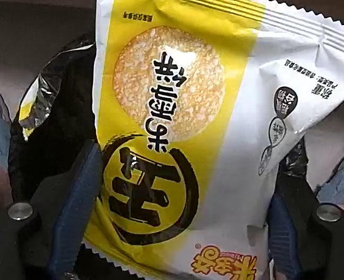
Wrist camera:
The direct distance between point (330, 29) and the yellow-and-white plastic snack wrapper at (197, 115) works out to 4.8 cm.
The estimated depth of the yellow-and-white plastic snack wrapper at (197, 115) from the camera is 10.2 cm.
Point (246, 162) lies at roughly 10.0 cm from the camera.
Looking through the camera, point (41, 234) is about 7.6 cm away.
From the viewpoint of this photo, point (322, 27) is 8.6 cm away.
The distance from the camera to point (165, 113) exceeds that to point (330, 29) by 2.0 cm.
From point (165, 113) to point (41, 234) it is 5.4 cm.
